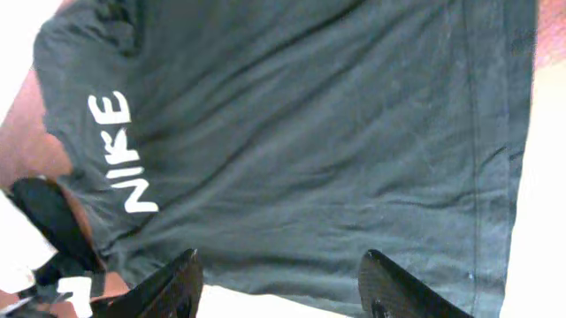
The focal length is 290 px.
Query: State the distance between the gripper fingertips and the fabric near column 289, row 132. I need it in mm.
Result: approximately 250mm
